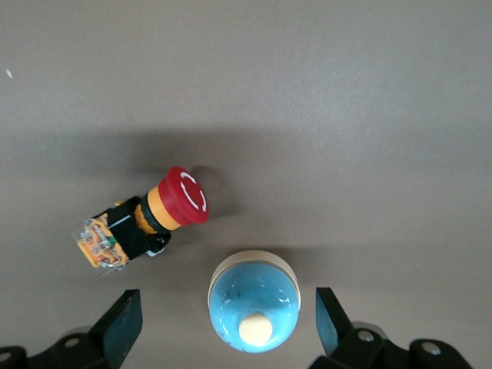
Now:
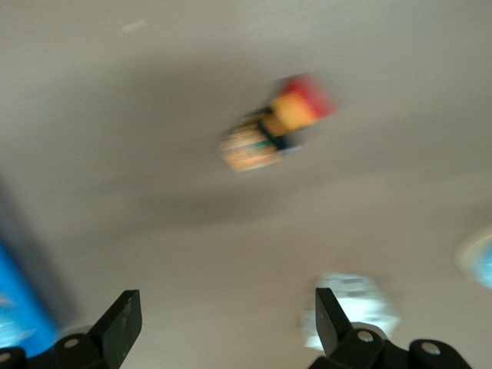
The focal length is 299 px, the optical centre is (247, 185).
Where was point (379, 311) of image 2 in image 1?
out of view
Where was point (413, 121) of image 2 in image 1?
[318, 248]
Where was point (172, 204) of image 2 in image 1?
[17, 286]
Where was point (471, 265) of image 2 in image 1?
out of view
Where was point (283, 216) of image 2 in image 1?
[153, 330]
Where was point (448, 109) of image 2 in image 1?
[359, 242]
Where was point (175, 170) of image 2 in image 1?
[30, 244]
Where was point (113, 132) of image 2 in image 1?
out of view
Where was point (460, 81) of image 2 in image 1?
[373, 214]
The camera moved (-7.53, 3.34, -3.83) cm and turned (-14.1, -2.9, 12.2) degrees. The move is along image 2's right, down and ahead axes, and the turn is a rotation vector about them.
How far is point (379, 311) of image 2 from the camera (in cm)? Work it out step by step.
Same point in image 1: out of view, so can't triangulate
Estimated depth ≈ 29.8 cm
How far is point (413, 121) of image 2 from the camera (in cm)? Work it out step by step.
Same point in image 1: (318, 248)
Lens distortion: small
Without the rotation = (318, 248) rotated by (14.1, 2.9, -12.2) degrees = (337, 156)
Disparity in x = 337 - 413 = -76 px
Pixels from centre = 337 - 247 = 90 px
Depth = (focal length * move right - pixels from centre * move ahead) / disparity = (299 * (-7.53) - 90 * (-3.83)) / (-76) = (-2251.47 - (-344.7)) / (-76) = -1906.77 / (-76) = 25.1 cm
